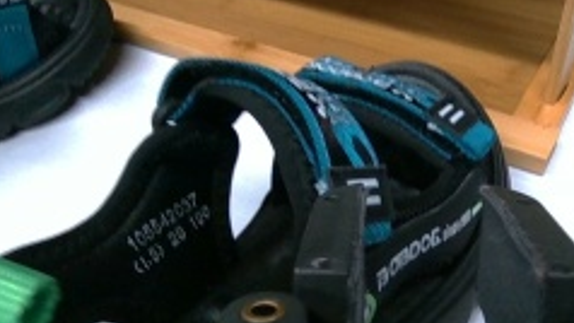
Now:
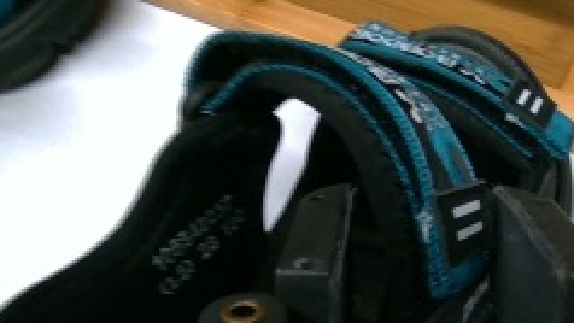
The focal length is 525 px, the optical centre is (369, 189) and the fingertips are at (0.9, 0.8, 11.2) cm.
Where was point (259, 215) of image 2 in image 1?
[226, 214]
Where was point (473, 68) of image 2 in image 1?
[405, 89]
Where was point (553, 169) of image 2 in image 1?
[476, 171]
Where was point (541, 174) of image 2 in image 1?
[463, 174]
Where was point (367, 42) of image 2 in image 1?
[317, 71]
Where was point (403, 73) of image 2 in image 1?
[342, 93]
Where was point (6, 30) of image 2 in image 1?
[31, 75]
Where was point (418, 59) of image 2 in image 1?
[356, 82]
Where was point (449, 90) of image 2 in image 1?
[382, 106]
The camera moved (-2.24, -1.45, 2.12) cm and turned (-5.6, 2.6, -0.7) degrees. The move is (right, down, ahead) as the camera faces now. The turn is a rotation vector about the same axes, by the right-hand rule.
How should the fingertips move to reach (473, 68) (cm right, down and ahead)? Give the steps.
Match in image 1: (405, 89)
Lens distortion: small
Corrected for the turn = (405, 89) rotated by (5.6, -2.6, 0.7) degrees = (383, 35)
Parallax in x = 383 − 473 = -90 px
Pixels from centre = 383 − 369 = 14 px
Depth = (focal length × move right − pixels from centre × move ahead) / parallax = (525 × (-2.24) − 14 × 2.12) / (-90) = (-1176 − 29.68) / (-90) = -1205.68 / (-90) = 13.4 cm
Right of the camera = (x − centre x) × depth / focal length = (473 − 369) × 13.4 / 525 = 2.7 cm
Down from the camera = (y − centre y) × depth / focal length = (68 − 189) × 13.4 / 525 = -3.1 cm
From the fingertips = (right, down, depth) − fingertips = (2.7, -3.1, 13.4) − (0.9, 0.8, 11.2) = (1.8, -3.9, 2.2) cm
If I closed now, would that point be between the fingertips? no
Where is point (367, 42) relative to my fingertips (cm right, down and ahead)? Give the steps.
Match in image 1: (317, 71)
Lens distortion: small
Corrected for the turn = (317, 71) rotated by (5.6, -2.6, 0.7) degrees = (293, 14)
Parallax in x = 293 − 367 = -74 px
Pixels from centre = 293 − 369 = -76 px
Depth = (focal length × move right − pixels from centre × move ahead) / parallax = (525 × (-2.24) − (-76) × 2.12) / (-74) = (-1176 − (-161.12)) / (-74) = -1014.88 / (-74) = 13.7 cm
Right of the camera = (x − centre x) × depth / focal length = (367 − 369) × 13.7 / 525 = -0.1 cm
Down from the camera = (y − centre y) × depth / focal length = (42 − 189) × 13.7 / 525 = -3.8 cm
From the fingertips = (right, down, depth) − fingertips = (-0.1, -3.8, 13.7) − (0.9, 0.8, 11.2) = (-1.0, -4.6, 2.5) cm
If I closed now, would that point be between the fingertips? no
